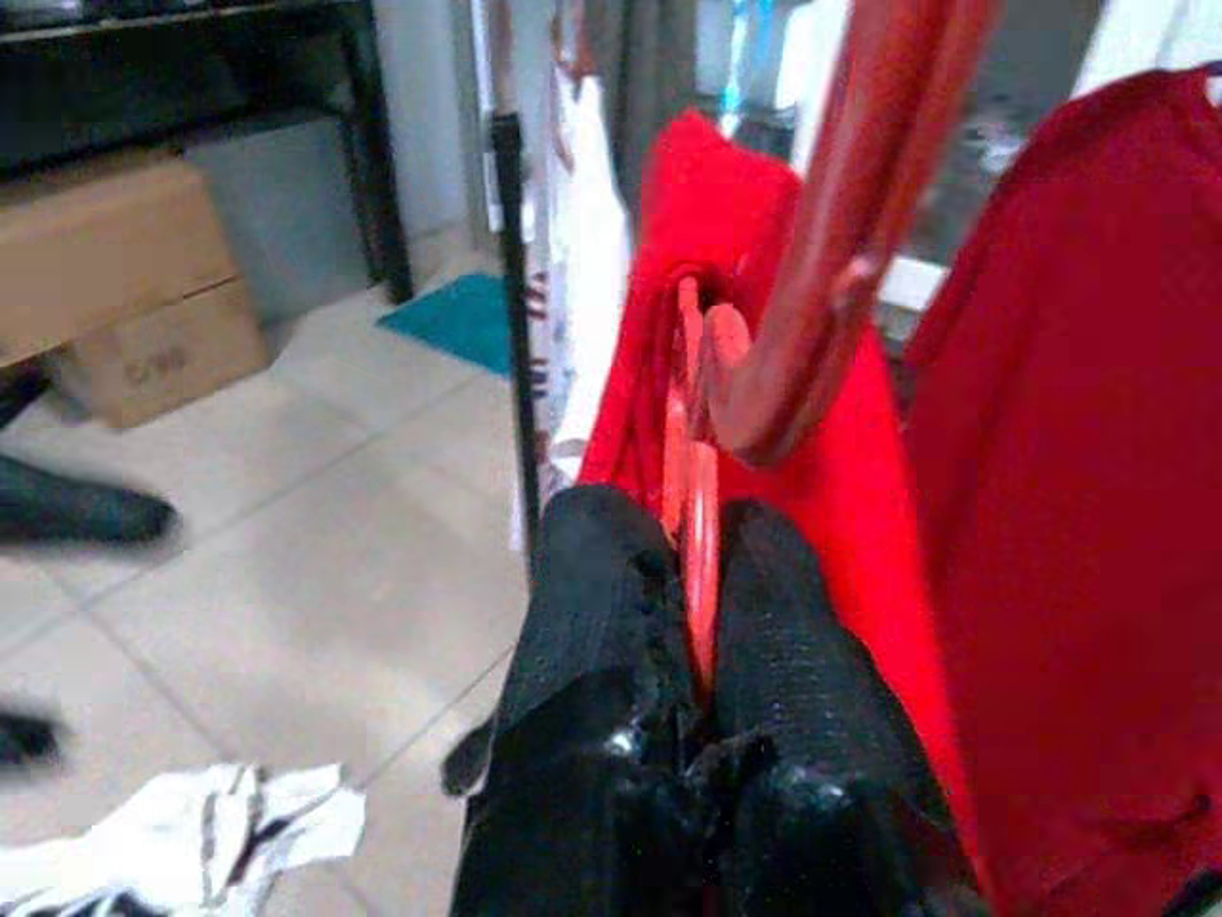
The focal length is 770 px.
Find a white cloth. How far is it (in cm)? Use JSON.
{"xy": [201, 841], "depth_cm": 81.2}
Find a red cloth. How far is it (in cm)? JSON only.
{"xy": [1066, 348], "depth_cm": 47.4}
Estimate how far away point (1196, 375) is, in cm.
39.6
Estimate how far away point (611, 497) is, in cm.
8.2
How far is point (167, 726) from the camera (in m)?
0.936
